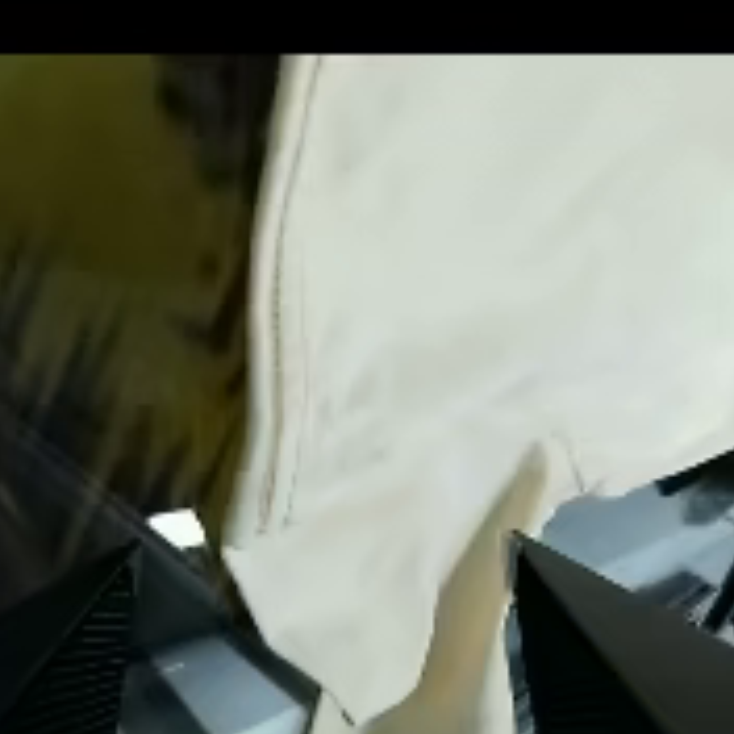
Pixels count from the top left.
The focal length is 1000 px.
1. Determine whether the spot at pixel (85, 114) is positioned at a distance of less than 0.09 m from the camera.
No
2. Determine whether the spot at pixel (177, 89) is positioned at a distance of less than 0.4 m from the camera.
Yes
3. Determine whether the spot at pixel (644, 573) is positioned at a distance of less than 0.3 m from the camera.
No
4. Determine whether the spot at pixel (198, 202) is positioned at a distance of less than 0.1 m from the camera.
No
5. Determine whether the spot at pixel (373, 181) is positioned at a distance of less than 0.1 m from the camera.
No
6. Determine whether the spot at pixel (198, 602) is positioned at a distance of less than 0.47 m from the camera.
Yes
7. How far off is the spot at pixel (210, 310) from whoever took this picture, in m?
0.260 m
